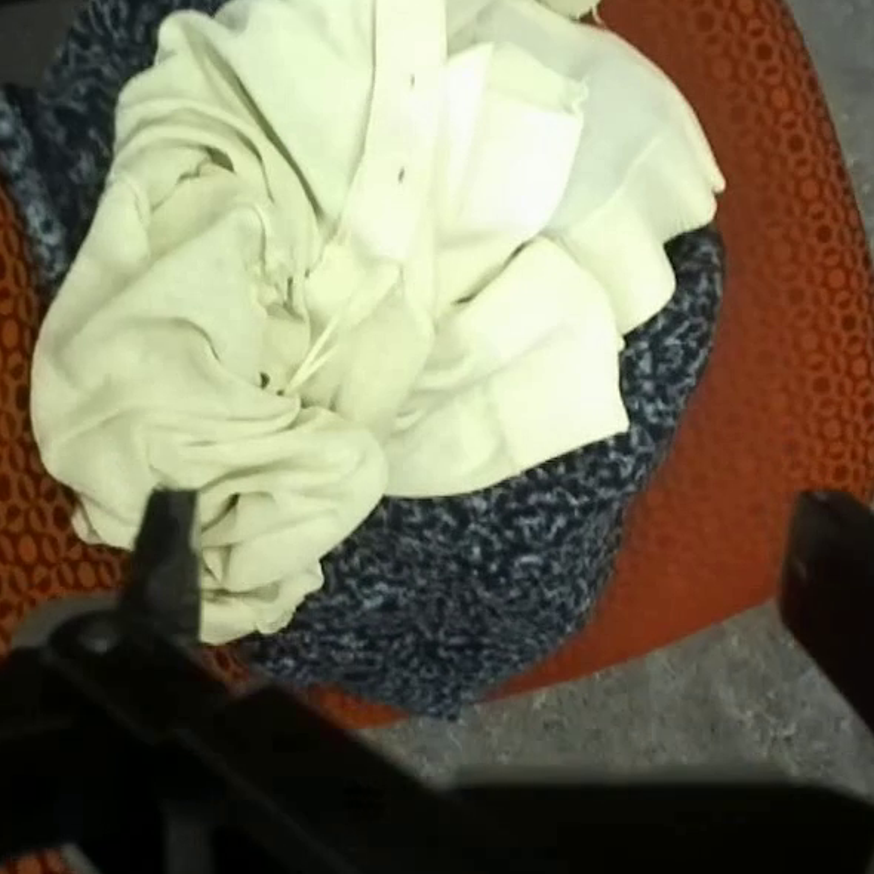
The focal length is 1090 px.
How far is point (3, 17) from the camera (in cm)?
114.8
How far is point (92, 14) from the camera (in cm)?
54.5
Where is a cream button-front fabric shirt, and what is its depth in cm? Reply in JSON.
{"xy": [414, 172], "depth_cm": 48.0}
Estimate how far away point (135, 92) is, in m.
0.491
